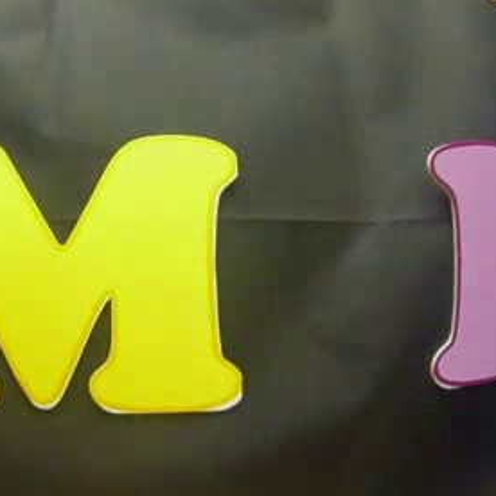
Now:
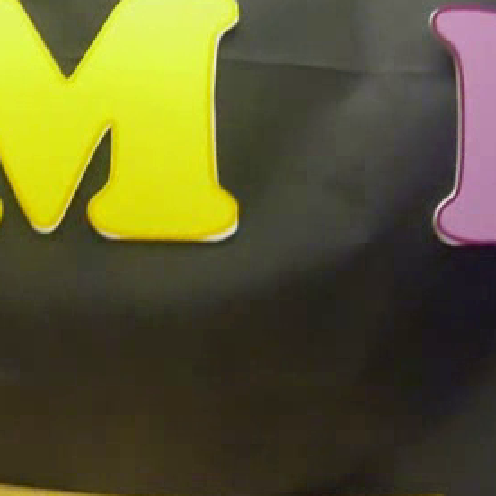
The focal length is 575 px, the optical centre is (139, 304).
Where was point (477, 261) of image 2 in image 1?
[469, 395]
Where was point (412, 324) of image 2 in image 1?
[410, 464]
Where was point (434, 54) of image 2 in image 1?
[430, 198]
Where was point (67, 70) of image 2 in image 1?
[61, 235]
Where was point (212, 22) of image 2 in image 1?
[211, 178]
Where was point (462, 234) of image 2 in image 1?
[458, 378]
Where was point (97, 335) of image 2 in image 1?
out of view
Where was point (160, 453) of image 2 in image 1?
out of view
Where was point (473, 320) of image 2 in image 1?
[467, 452]
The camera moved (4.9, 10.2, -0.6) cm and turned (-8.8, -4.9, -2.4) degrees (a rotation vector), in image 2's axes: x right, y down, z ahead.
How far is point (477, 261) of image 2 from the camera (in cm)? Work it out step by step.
In image 1: (469, 395)
Lens distortion: too large to triangulate
Depth by eye ≈ 54.1 cm
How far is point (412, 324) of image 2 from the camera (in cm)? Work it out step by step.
In image 1: (410, 464)
Lens distortion: too large to triangulate
Depth by eye ≈ 56.8 cm
